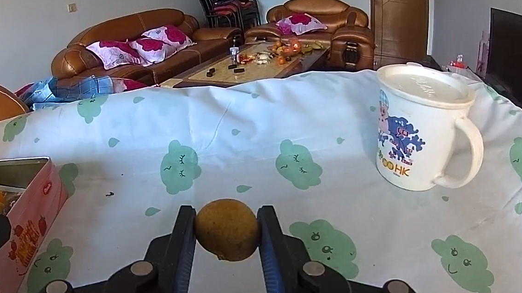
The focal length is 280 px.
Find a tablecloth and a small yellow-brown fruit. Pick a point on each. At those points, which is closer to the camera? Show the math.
Tablecloth: pixel (314, 119), depth ≈ 30.2 cm
Small yellow-brown fruit: pixel (226, 235), depth ≈ 10.3 cm
Compare the depths: 10.3 < 30.2
Closer to the camera: small yellow-brown fruit
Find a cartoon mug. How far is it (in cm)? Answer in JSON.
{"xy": [421, 128], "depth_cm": 18.9}
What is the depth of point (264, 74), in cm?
163.5
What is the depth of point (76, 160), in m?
0.313
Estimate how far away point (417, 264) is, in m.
0.156
